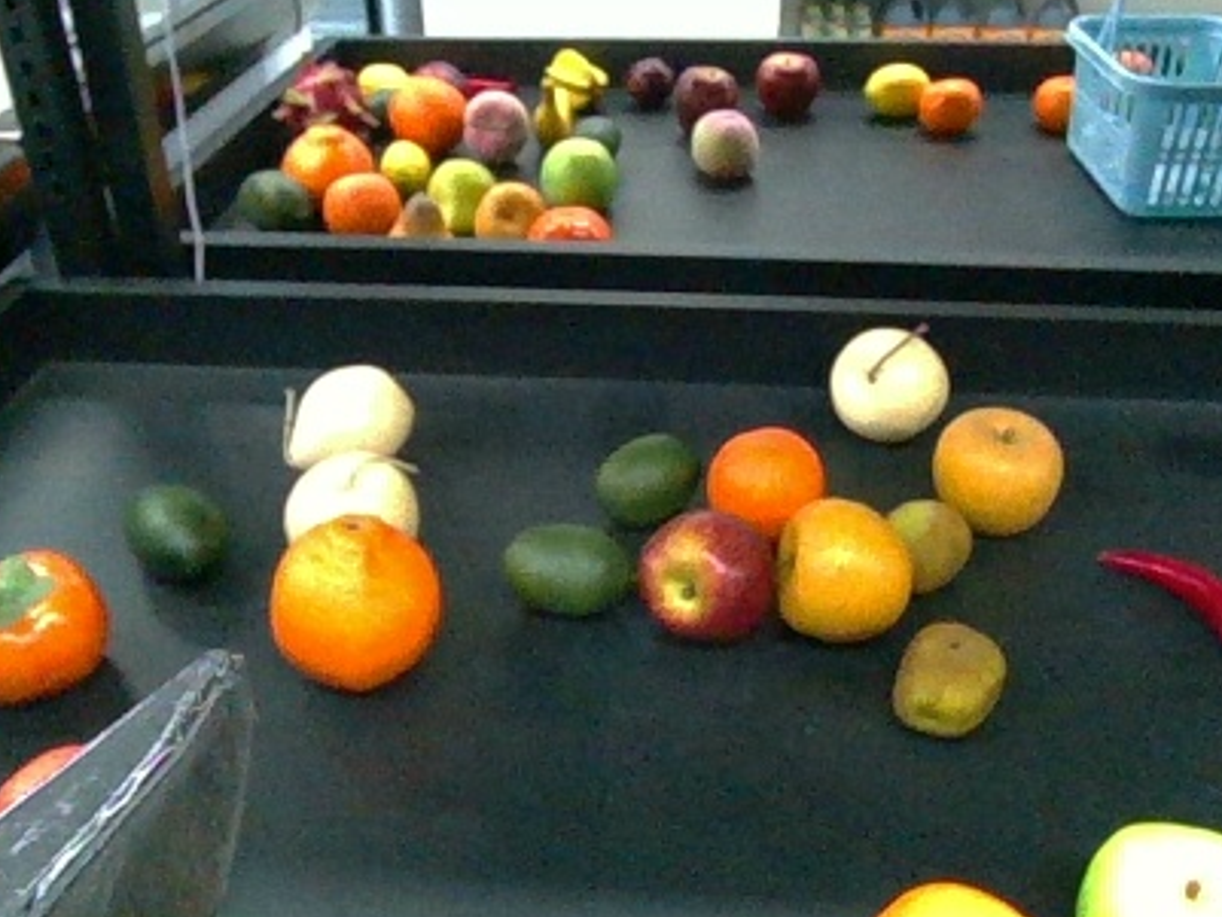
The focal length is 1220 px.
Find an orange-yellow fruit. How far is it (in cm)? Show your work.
Pixel: (848, 568)
Edges: (845, 501), (845, 644)
Apparent size = 644 - 501 = 143 px
Actual size ~ 8.7 cm
Depth = focal length * actual size / apparent size = 1220 * 8.7 / 143 = 74.2 cm
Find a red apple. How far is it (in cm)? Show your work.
Pixel: (705, 574)
Edges: (638, 575), (772, 575)
Apparent size = 772 - 638 = 134 px
Actual size ~ 8.0 cm
Depth = focal length * actual size / apparent size = 1220 * 8.0 / 134 = 72.8 cm
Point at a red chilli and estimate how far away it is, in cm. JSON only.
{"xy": [1202, 601], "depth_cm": 74.9}
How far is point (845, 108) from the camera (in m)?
1.803
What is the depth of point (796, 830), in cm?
61.7
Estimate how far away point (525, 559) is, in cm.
75.4
